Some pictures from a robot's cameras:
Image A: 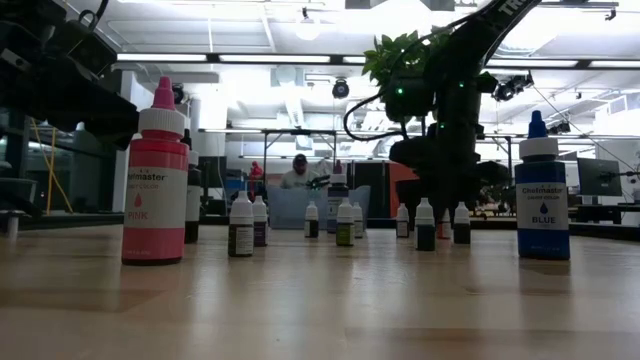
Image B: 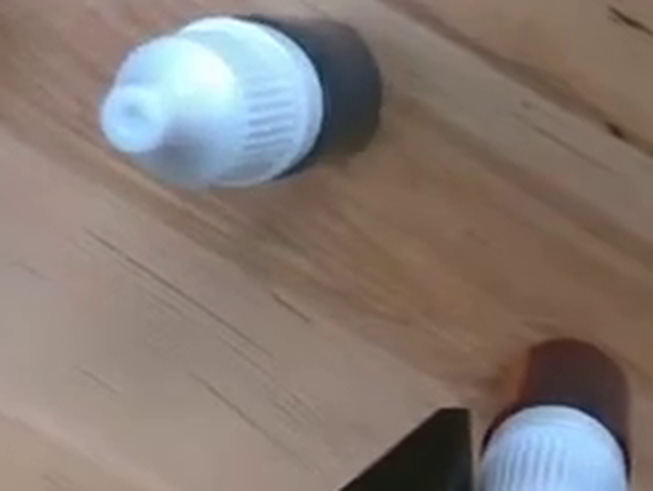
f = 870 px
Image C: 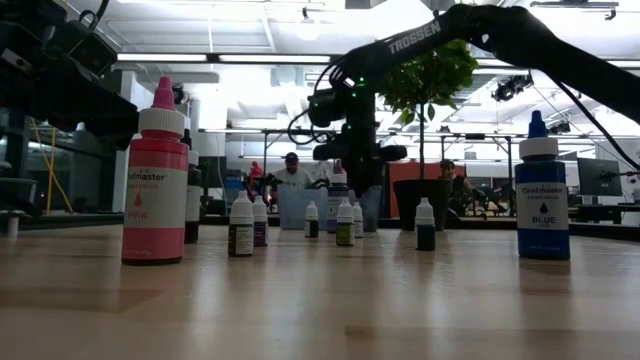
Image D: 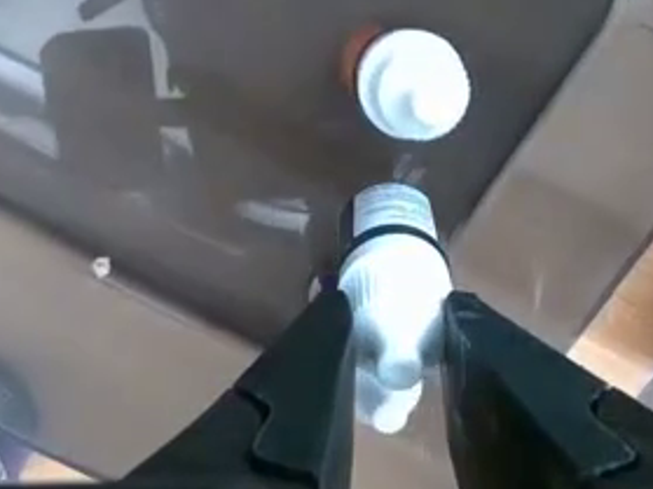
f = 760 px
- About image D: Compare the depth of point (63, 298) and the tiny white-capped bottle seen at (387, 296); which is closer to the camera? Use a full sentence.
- In the depth comparison of point (63, 298) and the tiny white-capped bottle seen at (387, 296), the closer one is the tiny white-capped bottle seen at (387, 296).
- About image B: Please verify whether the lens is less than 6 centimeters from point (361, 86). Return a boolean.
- False
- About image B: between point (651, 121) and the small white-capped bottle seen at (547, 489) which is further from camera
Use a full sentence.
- Of point (651, 121) and the small white-capped bottle seen at (547, 489), the one sitting further away is point (651, 121).
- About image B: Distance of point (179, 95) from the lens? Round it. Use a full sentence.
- The range from the camera to point (179, 95) is 8 centimeters.
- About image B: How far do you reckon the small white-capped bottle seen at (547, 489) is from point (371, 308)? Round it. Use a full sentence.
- Measured point to point, the small white-capped bottle seen at (547, 489) and point (371, 308) are 4 centimeters apart.
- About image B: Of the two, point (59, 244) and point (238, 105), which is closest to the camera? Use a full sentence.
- Looking at point (59, 244) and point (238, 105), what sits nearer the lens is point (238, 105).
